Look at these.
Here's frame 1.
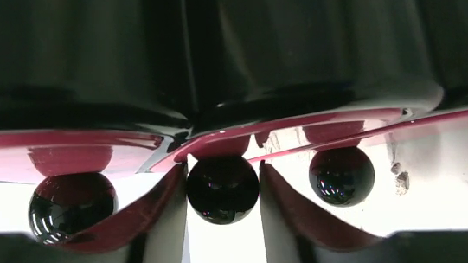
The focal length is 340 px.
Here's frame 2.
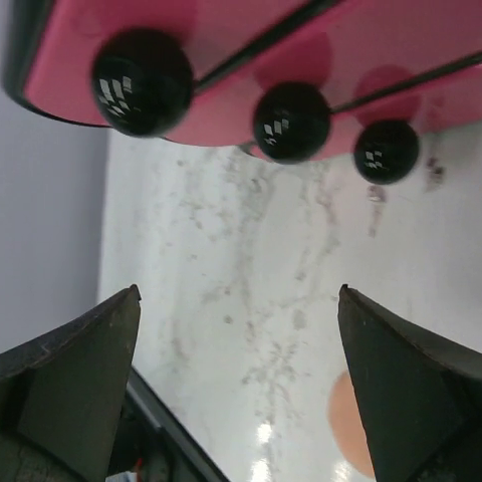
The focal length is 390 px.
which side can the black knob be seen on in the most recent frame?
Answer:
Left.
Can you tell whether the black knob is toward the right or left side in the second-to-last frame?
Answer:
Right.
